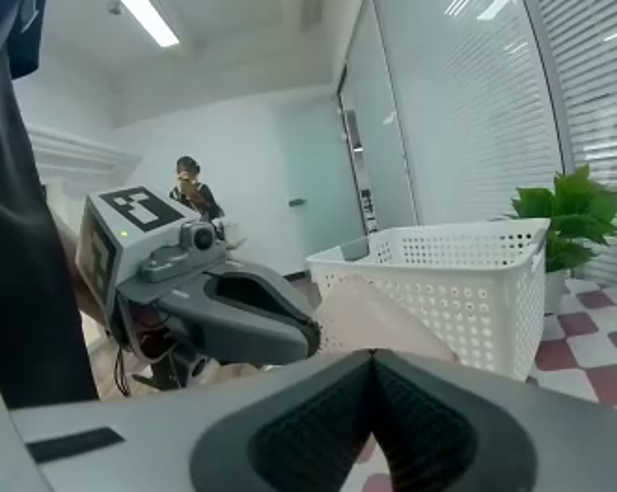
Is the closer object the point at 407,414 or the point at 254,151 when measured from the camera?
the point at 407,414

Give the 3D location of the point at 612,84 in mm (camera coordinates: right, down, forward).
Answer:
(602, -327, 306)

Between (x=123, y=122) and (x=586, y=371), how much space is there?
15.261 feet

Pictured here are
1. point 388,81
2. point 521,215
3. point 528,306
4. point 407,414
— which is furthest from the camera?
point 388,81

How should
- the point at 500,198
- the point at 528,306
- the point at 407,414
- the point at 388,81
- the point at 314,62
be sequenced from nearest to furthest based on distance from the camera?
the point at 407,414
the point at 528,306
the point at 500,198
the point at 388,81
the point at 314,62

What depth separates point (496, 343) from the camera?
0.253 meters

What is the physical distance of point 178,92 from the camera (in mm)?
3373

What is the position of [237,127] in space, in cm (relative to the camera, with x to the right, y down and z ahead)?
(-94.5, -147.9, 346.7)

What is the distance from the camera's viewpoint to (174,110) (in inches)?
134.37

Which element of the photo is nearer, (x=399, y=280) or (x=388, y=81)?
(x=399, y=280)

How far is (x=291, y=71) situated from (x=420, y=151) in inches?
110.18

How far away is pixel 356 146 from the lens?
3.412m

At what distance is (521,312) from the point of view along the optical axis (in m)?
0.255

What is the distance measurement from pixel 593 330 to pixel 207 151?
389.2 centimetres

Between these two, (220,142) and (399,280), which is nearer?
(399,280)

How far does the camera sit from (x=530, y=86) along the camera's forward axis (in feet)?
1.723

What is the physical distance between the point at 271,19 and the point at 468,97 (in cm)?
340.9

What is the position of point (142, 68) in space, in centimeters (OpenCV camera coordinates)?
(-236.5, -229.5, 328.5)

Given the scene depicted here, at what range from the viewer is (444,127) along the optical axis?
1047 mm

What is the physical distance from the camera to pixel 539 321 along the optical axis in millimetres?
335

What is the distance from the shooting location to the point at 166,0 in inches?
89.97

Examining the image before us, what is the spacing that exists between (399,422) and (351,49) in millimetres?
2802

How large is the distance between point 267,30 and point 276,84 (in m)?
0.814
